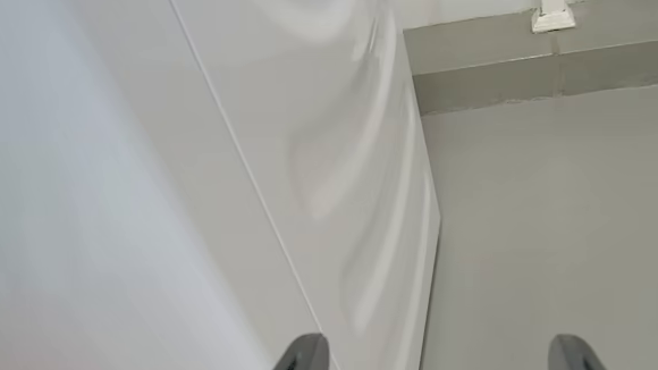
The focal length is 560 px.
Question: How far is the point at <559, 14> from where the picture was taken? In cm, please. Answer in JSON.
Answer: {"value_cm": 104.2}

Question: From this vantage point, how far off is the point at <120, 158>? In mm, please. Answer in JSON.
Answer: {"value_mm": 211}

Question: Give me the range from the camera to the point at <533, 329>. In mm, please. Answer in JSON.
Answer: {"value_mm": 544}

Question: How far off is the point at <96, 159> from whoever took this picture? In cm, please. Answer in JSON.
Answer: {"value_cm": 21.3}

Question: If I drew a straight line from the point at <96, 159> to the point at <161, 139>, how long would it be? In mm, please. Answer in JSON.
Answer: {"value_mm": 23}

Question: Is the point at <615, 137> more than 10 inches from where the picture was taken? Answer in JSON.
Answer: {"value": true}

